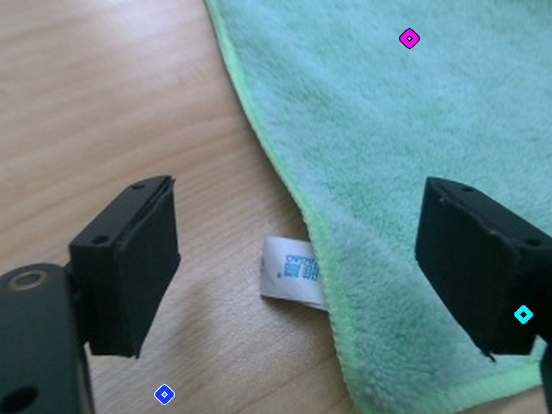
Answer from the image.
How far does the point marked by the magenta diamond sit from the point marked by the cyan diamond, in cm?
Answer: 17.4 cm
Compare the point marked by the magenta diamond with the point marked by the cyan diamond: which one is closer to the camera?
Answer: the point marked by the cyan diamond
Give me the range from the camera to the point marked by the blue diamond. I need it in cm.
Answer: 11.5 cm
